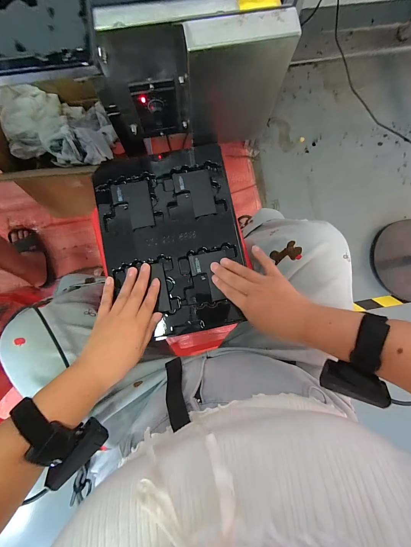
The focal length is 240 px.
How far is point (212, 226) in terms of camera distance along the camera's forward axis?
1.283 feet

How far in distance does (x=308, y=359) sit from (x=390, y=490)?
24.7 cm

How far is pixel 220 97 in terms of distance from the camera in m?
0.50

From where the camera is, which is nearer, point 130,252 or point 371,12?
point 130,252

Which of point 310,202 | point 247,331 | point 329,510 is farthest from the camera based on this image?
point 310,202

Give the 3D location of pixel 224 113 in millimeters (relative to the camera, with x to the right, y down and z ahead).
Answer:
(39, -342, 518)

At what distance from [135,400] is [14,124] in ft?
2.80

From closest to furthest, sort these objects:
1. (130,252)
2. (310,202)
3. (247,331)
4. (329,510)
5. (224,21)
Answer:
(329,510) < (224,21) < (130,252) < (247,331) < (310,202)

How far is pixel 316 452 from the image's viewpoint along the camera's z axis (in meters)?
0.14

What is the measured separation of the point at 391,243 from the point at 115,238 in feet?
3.61

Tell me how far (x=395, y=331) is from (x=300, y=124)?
3.949ft

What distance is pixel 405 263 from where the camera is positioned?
1015 millimetres

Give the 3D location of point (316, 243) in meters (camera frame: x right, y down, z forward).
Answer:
(0.196, -0.053, 0.430)

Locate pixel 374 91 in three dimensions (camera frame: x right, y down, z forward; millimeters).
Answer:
(782, -842, 1125)

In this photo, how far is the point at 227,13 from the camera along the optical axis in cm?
25.9

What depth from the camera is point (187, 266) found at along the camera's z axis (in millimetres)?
386

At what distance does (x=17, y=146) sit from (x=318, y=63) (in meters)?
1.31

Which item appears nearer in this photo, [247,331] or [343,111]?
[247,331]

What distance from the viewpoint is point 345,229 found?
1075mm

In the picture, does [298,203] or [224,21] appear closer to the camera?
[224,21]

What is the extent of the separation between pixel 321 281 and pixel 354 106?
1159 millimetres

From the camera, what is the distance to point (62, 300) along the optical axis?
433 mm

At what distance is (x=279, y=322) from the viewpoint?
1.022 ft
